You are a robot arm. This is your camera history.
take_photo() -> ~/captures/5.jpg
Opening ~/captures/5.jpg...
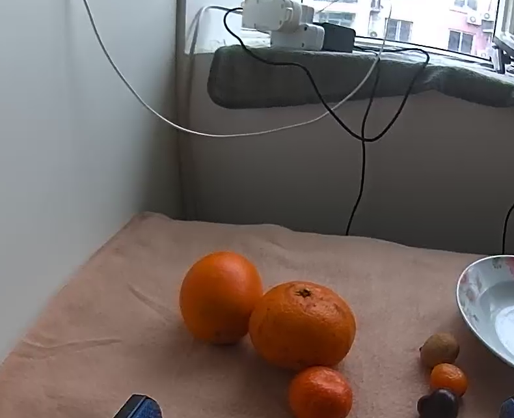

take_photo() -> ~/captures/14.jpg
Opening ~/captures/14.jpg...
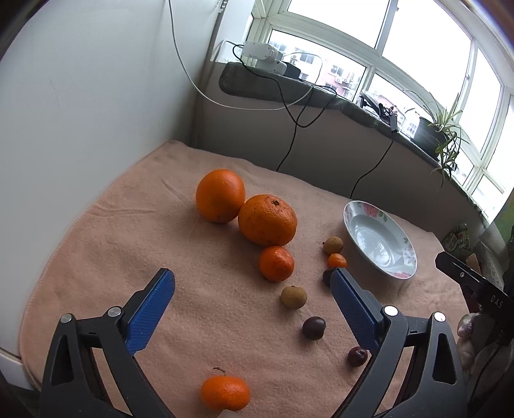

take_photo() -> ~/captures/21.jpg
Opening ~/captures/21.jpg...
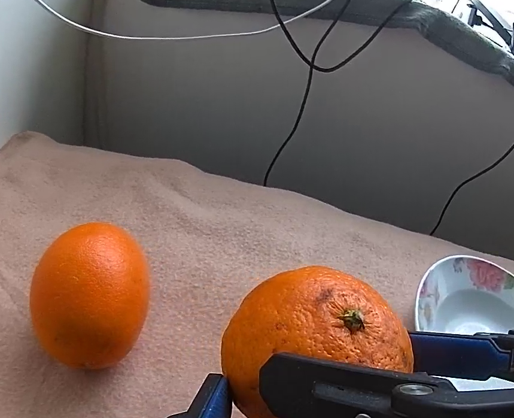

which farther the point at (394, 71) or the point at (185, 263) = point at (394, 71)
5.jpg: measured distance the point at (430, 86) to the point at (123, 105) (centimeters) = 38
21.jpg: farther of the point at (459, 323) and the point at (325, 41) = point at (325, 41)
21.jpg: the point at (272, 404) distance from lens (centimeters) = 9
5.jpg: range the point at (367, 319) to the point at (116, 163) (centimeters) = 32
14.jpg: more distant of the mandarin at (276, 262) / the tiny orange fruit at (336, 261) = tiny orange fruit
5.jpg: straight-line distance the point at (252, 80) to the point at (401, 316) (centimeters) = 37
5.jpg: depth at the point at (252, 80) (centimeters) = 53
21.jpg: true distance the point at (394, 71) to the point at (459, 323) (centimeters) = 28
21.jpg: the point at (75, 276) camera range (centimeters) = 15
